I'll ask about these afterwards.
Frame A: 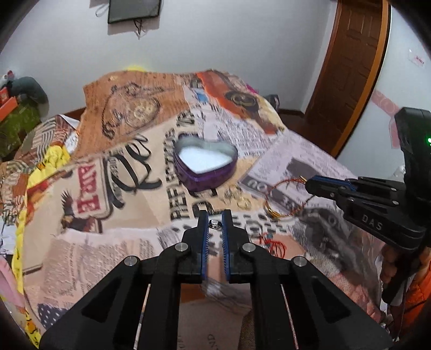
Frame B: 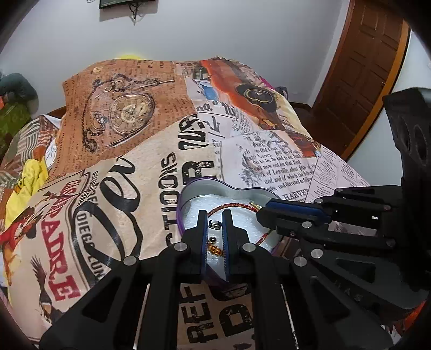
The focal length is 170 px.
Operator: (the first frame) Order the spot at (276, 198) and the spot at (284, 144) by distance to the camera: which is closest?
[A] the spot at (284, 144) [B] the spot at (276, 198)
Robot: B
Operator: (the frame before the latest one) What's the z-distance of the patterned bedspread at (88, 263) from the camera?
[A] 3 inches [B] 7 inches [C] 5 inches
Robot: C
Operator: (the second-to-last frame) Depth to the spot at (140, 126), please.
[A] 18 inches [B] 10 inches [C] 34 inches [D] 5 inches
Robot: A
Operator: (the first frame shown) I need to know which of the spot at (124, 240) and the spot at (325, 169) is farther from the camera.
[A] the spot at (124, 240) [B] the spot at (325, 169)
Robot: B
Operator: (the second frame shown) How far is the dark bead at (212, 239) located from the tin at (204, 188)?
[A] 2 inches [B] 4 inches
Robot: A
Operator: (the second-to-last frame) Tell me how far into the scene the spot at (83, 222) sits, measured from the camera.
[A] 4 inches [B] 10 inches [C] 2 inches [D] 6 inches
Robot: D
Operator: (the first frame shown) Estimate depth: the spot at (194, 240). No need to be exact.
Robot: 3 inches
